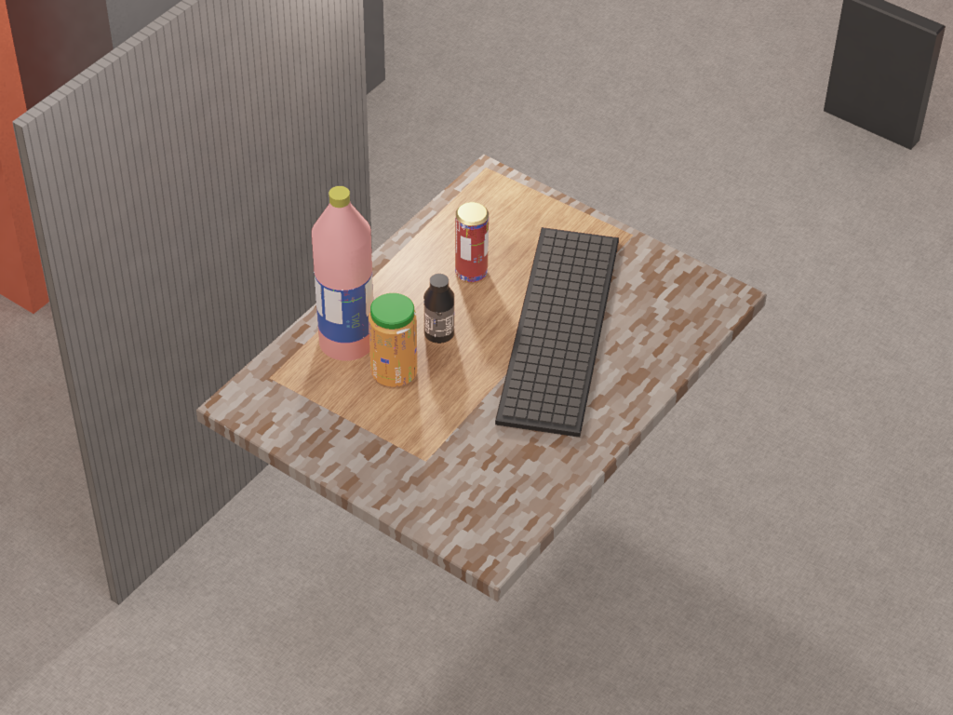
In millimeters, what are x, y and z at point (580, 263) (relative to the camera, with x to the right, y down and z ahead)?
(168, -152, 3218)

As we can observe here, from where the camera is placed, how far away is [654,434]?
3.94 meters

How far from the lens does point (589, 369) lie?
3.06 metres

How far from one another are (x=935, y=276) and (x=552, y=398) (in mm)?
1530

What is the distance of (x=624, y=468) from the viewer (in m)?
3.88

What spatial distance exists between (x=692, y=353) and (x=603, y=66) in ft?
5.77

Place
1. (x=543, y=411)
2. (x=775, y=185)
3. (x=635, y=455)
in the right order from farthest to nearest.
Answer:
(x=775, y=185), (x=635, y=455), (x=543, y=411)

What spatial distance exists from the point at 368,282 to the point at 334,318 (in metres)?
0.08

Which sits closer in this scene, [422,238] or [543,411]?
[543,411]

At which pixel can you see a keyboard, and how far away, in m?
[558,333], 3.111 m

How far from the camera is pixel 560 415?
2993 mm

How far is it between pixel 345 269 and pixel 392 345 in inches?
5.35

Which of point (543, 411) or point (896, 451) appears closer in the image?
point (543, 411)

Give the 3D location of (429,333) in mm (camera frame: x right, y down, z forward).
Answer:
(-74, -37, 3108)

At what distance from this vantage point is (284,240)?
11.613 feet

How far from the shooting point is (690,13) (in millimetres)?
4874

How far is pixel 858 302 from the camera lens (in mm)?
4197

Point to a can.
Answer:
(471, 242)

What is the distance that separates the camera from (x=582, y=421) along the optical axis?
299.2 centimetres
